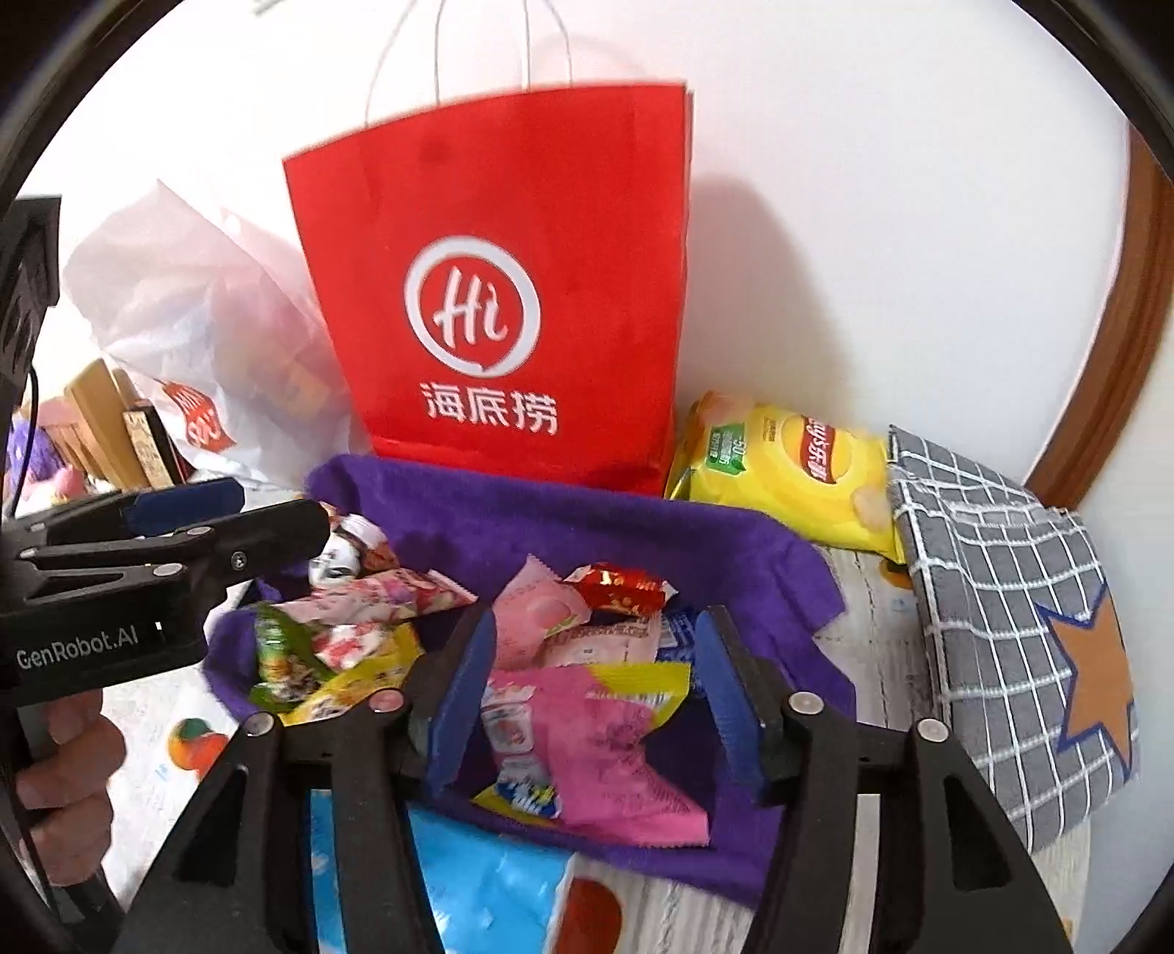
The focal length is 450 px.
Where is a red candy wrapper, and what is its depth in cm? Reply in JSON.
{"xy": [613, 588], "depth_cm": 22.5}
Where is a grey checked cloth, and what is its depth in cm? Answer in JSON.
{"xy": [963, 518], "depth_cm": 28.2}
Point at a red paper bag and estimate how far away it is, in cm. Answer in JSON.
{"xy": [495, 249], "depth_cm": 19.3}
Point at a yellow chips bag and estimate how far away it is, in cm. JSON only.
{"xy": [821, 478], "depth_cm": 29.2}
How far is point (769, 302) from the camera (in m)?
0.31
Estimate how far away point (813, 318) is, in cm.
30.6
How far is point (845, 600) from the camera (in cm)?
26.7
